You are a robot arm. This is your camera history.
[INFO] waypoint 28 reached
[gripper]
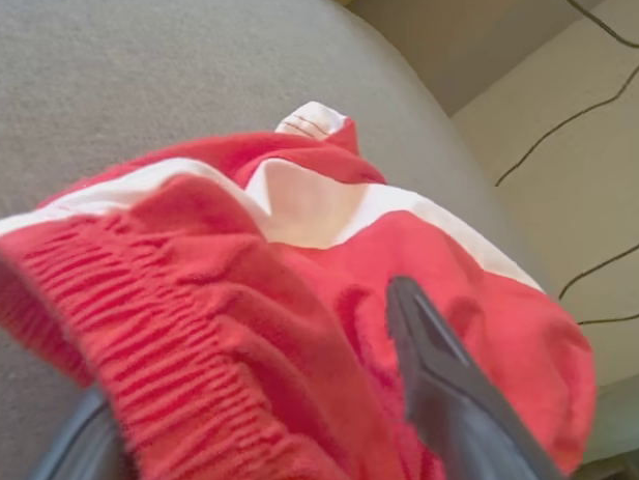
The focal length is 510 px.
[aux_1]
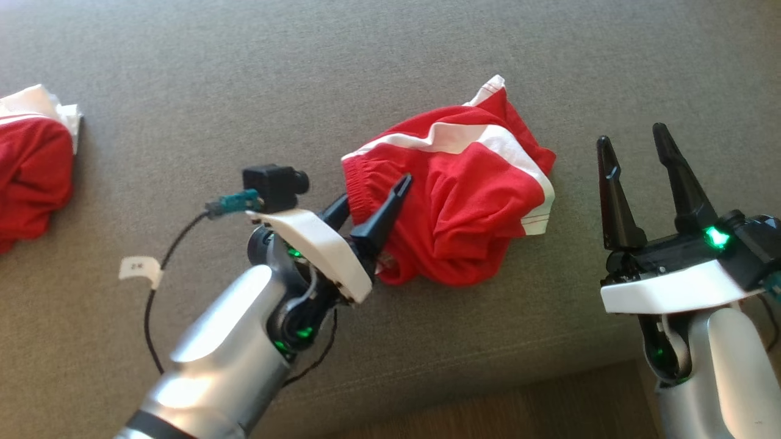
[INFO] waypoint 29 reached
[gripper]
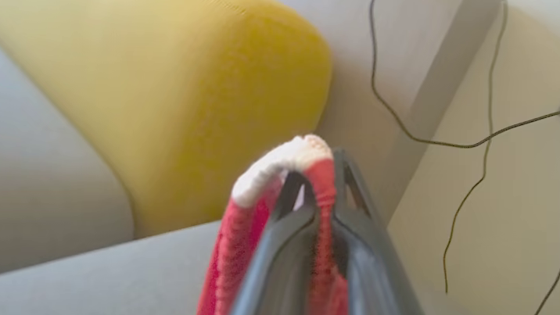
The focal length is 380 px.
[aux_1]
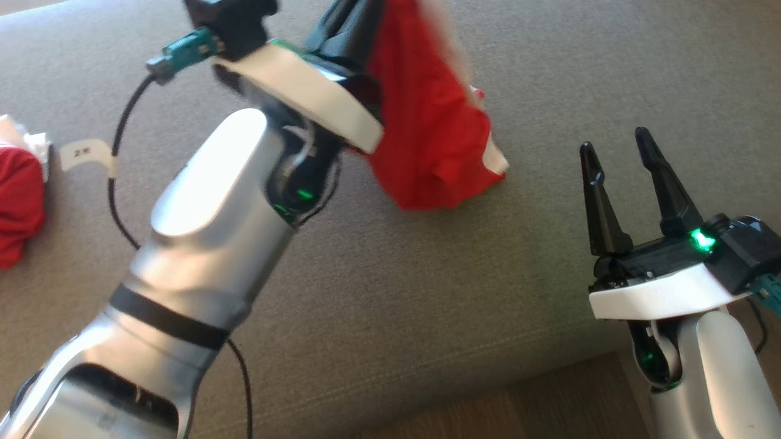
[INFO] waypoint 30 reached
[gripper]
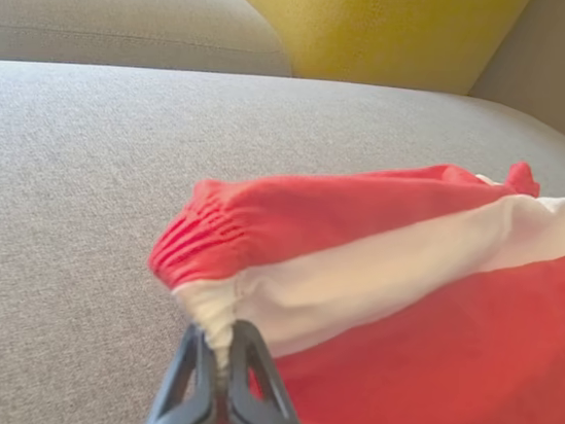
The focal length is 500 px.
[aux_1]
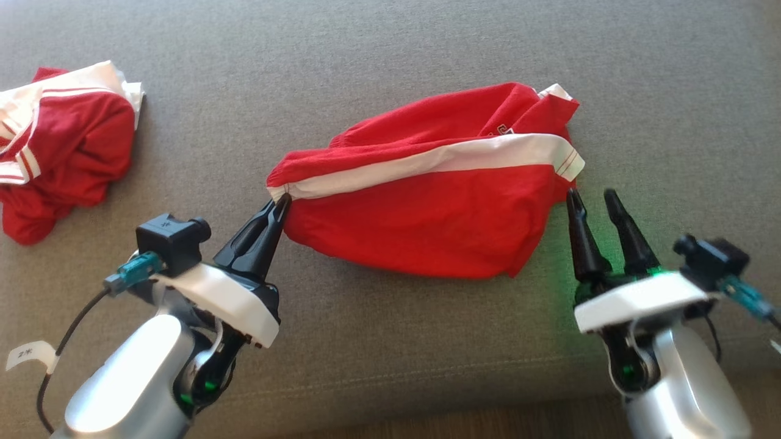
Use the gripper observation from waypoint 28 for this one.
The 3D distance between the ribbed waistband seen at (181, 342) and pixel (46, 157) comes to 4.2 inches.
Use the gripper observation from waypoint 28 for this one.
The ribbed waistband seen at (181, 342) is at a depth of 3.2 inches.
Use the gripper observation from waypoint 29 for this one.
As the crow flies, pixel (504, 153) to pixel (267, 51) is 23.6 inches.
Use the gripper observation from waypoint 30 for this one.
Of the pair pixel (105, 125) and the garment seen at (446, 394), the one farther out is pixel (105, 125).
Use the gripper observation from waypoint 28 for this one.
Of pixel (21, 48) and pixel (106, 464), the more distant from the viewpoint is pixel (21, 48).
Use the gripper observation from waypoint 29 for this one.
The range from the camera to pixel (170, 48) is 24.1 inches.
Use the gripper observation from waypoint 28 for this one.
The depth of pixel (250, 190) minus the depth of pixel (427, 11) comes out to -22.5 inches.
